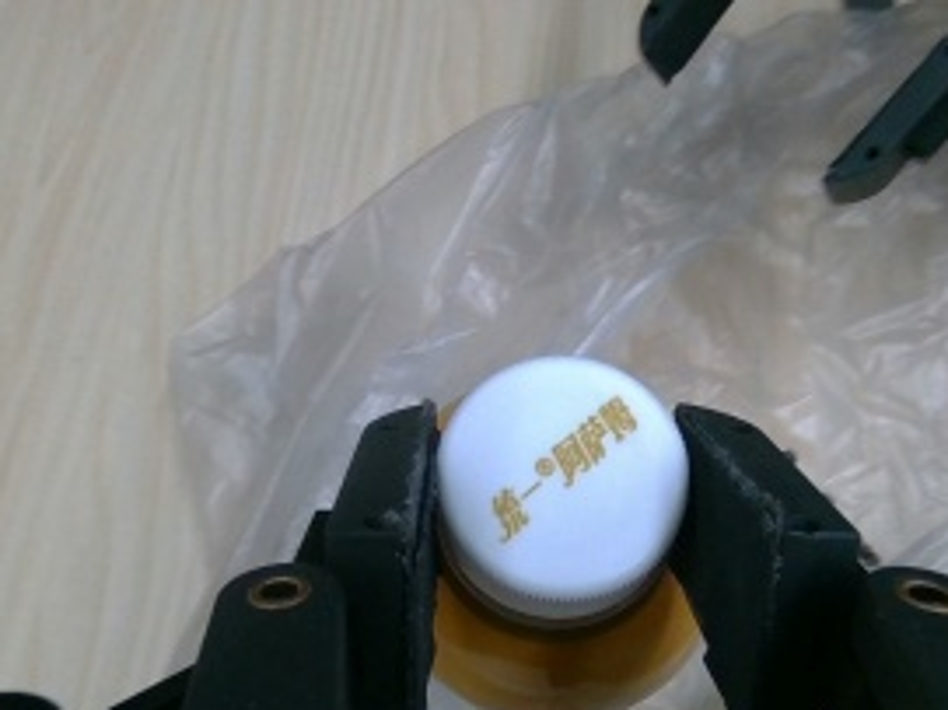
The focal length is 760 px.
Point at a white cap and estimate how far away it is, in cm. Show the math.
Pixel: (564, 466)
Endpoints: (563, 358), (563, 620)
Apparent span = 620 - 358 = 262 px
Actual span ≈ 3.2 cm
Depth = focal length · actual span / apparent span = 760 · 3.2 / 262 = 9.3 cm
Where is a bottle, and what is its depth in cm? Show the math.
Pixel: (564, 624)
Endpoints: (446, 540), (673, 540)
Apparent span = 673 - 446 = 227 px
Actual span ≈ 2.7 cm
Depth = focal length · actual span / apparent span = 760 · 2.7 / 227 = 9.0 cm
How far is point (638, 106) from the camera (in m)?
0.29
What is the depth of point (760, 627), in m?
0.08
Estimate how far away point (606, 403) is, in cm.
9.5
